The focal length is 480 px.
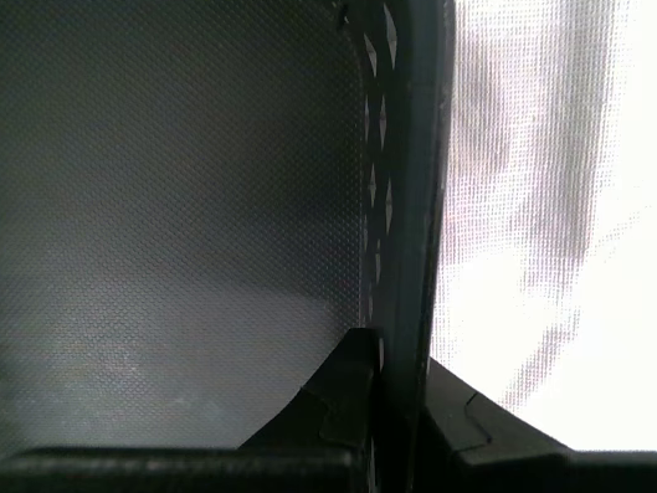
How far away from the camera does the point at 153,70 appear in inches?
4.29

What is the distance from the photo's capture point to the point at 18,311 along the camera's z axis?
125 mm

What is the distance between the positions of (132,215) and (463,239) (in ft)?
0.269

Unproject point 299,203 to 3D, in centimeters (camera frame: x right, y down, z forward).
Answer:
(-0.7, -1.0, 11.7)

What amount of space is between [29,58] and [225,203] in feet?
0.175

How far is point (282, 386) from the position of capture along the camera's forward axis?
0.427 feet

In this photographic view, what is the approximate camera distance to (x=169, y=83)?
4.32 inches

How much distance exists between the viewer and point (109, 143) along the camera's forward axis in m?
0.113

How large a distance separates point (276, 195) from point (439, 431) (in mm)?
71

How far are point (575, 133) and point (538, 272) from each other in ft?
0.115

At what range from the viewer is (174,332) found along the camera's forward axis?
0.126 m

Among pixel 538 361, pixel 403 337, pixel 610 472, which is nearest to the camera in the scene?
pixel 610 472

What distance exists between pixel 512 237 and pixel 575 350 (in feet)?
0.124

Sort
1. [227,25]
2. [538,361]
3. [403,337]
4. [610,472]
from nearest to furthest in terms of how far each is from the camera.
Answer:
[610,472] < [403,337] < [227,25] < [538,361]

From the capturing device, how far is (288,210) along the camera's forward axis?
4.62 inches

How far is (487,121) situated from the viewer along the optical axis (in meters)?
0.112

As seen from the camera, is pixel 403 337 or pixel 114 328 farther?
pixel 114 328

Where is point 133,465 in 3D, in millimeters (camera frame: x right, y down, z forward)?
(-14, 16, 34)

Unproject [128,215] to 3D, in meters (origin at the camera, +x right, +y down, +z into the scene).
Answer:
(-0.049, -0.008, 0.118)

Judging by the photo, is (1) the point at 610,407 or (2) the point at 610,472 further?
(1) the point at 610,407

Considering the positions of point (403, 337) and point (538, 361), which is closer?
point (403, 337)

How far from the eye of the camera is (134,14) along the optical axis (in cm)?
10.6

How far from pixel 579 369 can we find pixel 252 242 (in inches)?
3.74
